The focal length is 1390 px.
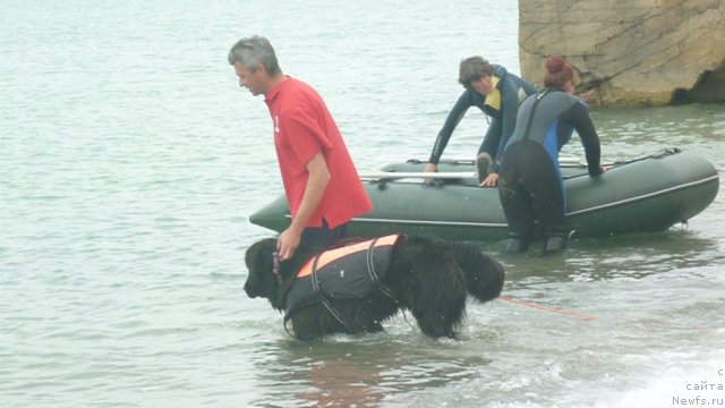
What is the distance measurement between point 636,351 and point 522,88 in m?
4.02

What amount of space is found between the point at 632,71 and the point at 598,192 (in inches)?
338

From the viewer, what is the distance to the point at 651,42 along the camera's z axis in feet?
62.0

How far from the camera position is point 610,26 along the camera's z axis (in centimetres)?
1911

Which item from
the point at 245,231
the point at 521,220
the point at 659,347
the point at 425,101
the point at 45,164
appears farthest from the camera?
the point at 425,101

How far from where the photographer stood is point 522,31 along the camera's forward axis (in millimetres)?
19547

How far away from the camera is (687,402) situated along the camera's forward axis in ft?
21.9

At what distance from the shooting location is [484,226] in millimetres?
11305

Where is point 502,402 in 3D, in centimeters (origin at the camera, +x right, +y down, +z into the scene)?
(72, 103, 717)

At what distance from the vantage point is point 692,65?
61.5 feet

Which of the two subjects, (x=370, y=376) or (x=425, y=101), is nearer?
(x=370, y=376)

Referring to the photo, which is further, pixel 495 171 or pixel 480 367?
pixel 495 171

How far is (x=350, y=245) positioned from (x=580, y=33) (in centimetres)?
1188

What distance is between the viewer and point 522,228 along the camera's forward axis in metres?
10.9

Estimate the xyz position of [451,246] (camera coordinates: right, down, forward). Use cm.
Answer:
(50, 24, 784)

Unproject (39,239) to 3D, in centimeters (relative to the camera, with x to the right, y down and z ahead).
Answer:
(-340, 38, 1460)

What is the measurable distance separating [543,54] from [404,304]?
1188 cm

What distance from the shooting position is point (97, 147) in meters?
22.8

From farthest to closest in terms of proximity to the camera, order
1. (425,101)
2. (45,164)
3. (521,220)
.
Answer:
(425,101) > (45,164) > (521,220)

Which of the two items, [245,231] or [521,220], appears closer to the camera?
[521,220]

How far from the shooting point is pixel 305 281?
26.2 feet

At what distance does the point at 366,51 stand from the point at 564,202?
32.5 metres

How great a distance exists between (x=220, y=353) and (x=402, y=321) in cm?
133
